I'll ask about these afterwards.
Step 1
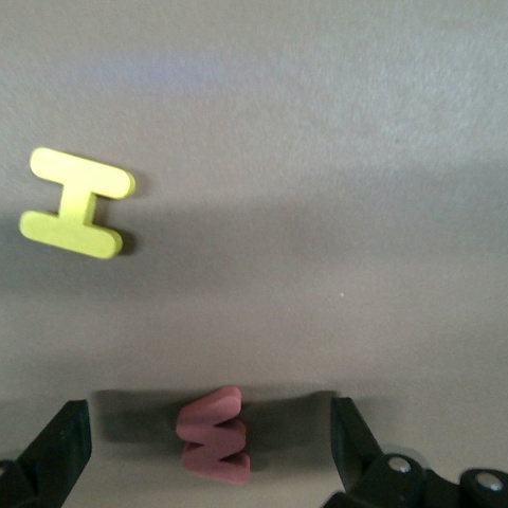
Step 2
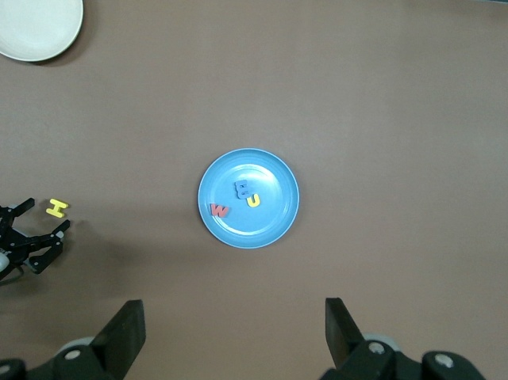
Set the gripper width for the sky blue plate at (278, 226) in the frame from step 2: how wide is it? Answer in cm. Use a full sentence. The physical width of the sky blue plate at (278, 226) in the frame from step 2 comes out to 20 cm.
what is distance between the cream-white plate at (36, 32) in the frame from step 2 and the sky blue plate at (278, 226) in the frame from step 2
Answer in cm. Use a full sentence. The distance separating the cream-white plate at (36, 32) in the frame from step 2 and the sky blue plate at (278, 226) in the frame from step 2 is roughly 59 cm.
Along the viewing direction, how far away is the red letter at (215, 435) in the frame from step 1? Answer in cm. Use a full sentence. In camera coordinates, the red letter at (215, 435) in the frame from step 1 has a depth of 14 cm.
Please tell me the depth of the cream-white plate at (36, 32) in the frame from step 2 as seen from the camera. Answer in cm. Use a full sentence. The cream-white plate at (36, 32) in the frame from step 2 sits 57 cm from the camera.
